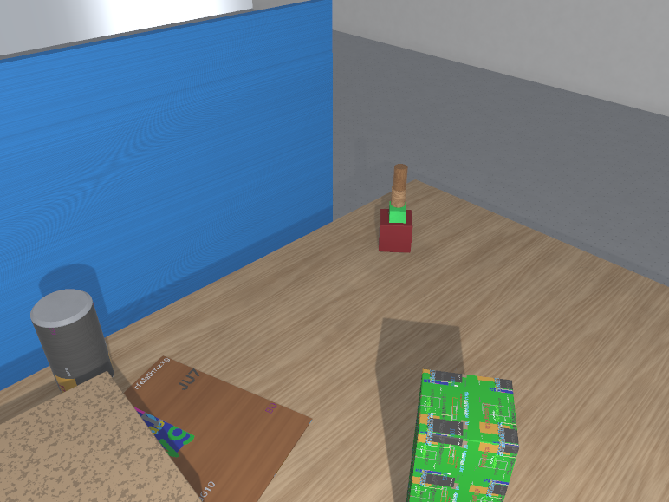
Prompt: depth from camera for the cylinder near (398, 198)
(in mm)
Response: 910 millimetres

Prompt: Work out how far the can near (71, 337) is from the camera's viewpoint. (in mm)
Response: 637 millimetres

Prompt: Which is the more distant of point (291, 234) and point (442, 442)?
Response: point (291, 234)

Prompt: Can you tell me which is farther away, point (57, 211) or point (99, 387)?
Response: point (57, 211)

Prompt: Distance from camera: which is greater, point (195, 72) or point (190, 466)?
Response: point (195, 72)

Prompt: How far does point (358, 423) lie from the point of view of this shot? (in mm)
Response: 660 millimetres

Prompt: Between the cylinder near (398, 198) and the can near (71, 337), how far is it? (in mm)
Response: 514 millimetres

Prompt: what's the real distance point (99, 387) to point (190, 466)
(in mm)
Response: 129 millimetres

